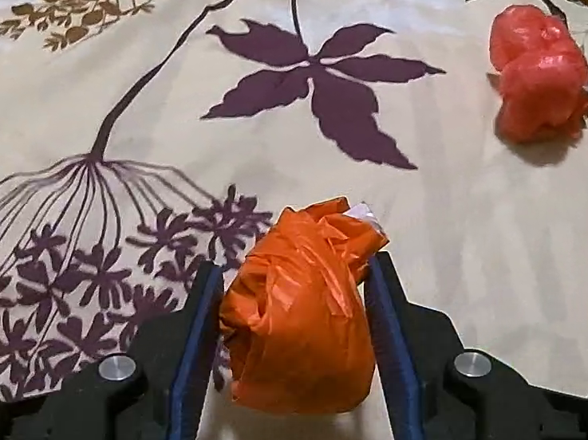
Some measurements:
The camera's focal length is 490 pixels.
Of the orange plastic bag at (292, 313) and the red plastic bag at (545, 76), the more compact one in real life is the orange plastic bag.
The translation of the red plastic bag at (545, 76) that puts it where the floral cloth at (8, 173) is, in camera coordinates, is 24 centimetres to the left, 4 centimetres down and 0 centimetres back.
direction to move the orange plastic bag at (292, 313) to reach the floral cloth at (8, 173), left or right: left
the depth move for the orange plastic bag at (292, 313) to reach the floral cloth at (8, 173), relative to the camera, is farther
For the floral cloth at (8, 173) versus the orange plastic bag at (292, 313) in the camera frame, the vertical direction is up.
